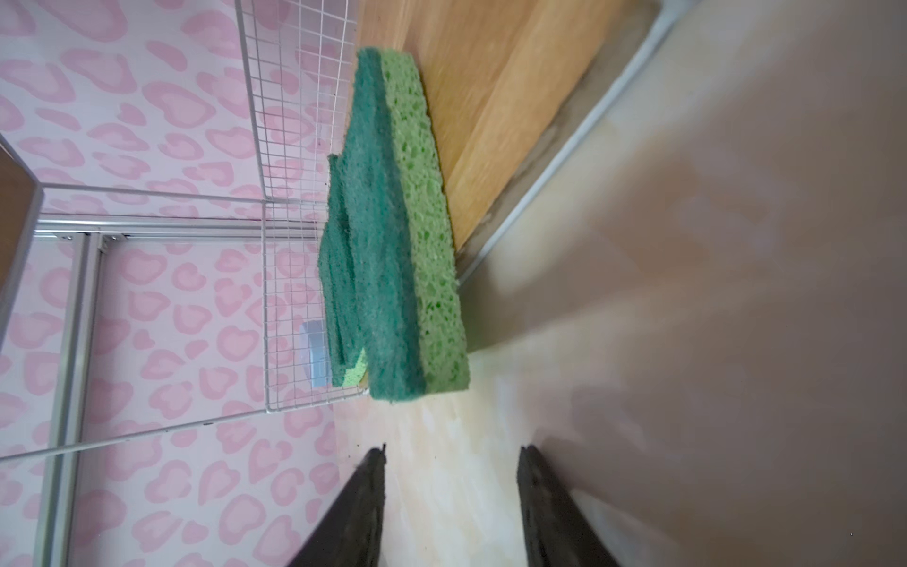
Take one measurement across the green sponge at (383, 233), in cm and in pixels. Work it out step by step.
Physical size ~ 11.5 cm
Endpoints: (360, 49), (404, 399)
Size in the image = sqrt((404 - 360)**2 + (399 - 49)**2) = 353 px
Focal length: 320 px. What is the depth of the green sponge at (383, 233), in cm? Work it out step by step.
Depth = focal length * physical size / size in the image = 320 * 11.5 / 353 = 10.4 cm
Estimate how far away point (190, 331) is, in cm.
62.3
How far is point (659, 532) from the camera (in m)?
0.07
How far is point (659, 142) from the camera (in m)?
0.06
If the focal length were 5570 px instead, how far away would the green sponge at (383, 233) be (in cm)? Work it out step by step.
Depth = focal length * physical size / size in the image = 5570 * 11.5 / 353 = 181.5 cm
